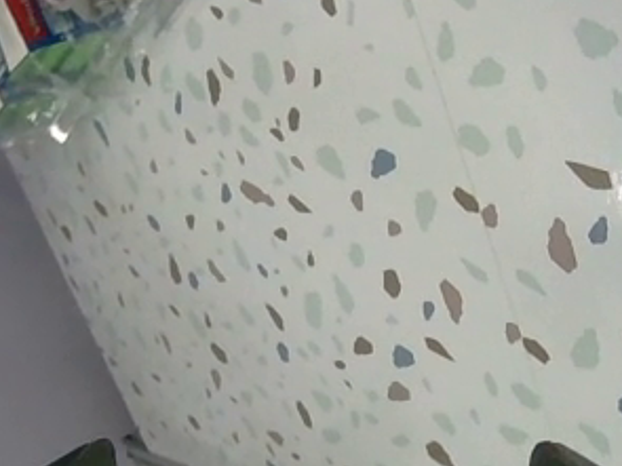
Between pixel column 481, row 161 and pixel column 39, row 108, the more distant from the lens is pixel column 39, row 108.
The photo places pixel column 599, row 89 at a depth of 26.7 centimetres.
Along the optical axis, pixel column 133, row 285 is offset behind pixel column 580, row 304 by 37.4 centimetres.
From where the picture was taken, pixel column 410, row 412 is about 42.5 centimetres away.
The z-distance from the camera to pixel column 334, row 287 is 43.6 centimetres.
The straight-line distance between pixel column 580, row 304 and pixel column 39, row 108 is 37.4 centimetres.
